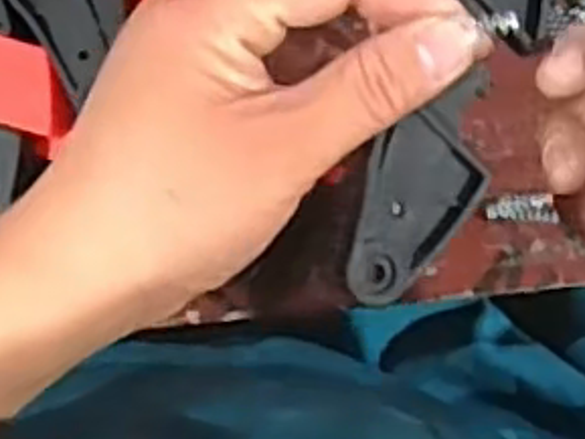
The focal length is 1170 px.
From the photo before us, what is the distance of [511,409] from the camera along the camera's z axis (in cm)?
47.7

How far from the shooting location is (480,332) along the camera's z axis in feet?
1.62

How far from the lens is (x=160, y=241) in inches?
11.25

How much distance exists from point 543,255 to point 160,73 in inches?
9.05

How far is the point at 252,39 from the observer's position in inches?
11.32

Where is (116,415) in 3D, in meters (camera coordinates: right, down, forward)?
(-0.052, 0.058, 0.363)

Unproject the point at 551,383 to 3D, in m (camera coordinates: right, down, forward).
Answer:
(0.104, 0.066, 0.469)

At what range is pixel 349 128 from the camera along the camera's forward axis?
0.28m

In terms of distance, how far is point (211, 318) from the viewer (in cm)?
46.5

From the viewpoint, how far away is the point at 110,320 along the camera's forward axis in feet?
0.95

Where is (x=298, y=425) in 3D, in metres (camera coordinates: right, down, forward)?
(0.002, 0.065, 0.378)

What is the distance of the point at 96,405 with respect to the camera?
371mm

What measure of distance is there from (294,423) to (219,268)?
104 millimetres

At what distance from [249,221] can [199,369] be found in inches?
5.53

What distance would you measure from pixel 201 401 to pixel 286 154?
0.13 meters

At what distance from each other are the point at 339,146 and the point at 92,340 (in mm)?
76

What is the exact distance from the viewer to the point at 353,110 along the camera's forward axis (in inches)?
11.17

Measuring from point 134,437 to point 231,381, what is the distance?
0.208 feet
